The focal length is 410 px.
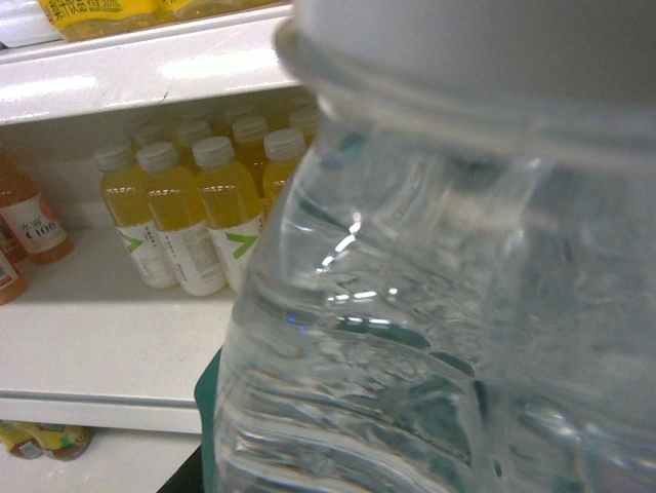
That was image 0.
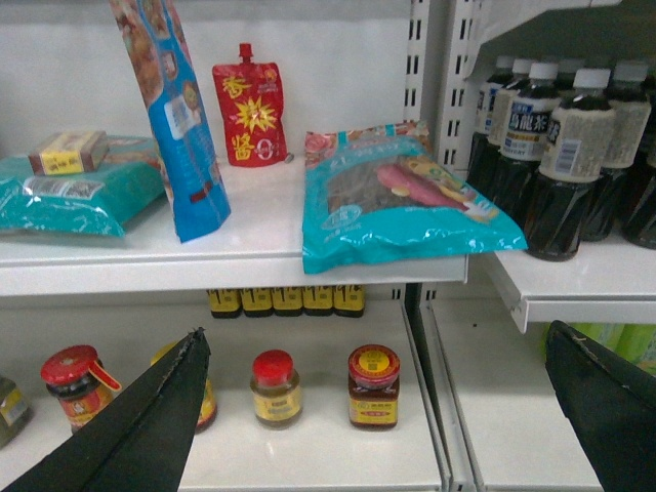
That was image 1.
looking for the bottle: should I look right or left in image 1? right
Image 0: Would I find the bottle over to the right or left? left
